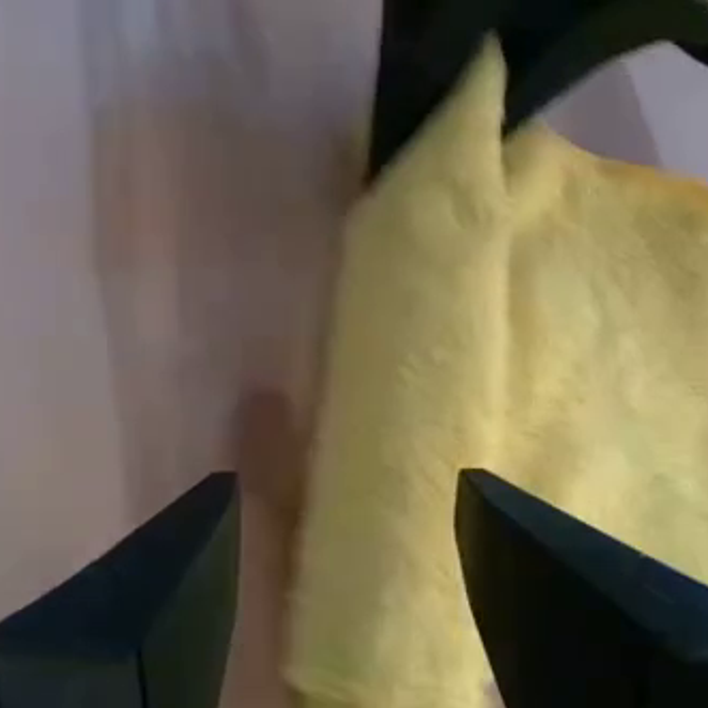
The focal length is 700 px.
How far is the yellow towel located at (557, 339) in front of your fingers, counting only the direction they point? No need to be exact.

10 centimetres

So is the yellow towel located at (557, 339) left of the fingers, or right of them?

Right

